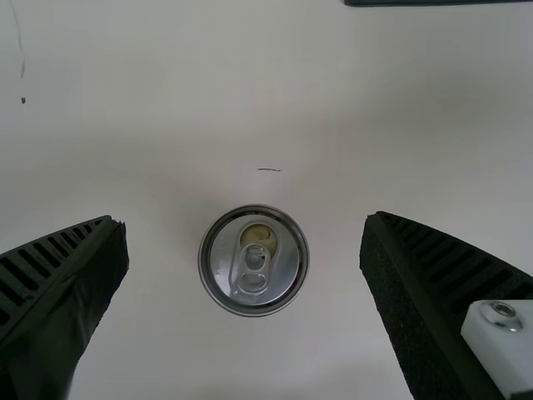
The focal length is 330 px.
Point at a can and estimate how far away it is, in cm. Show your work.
Pixel: (254, 250)
Edges: (214, 299), (293, 221)
Span in the image = sqrt((293 - 214)**2 + (299 - 221)**2) = 111 px
Actual span ~ 10.5 cm
Depth = focal length * actual span / span in the image = 330 * 10.5 / 111 = 31.2 cm
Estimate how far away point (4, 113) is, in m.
0.321
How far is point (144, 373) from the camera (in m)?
0.278
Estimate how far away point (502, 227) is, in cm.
34.1
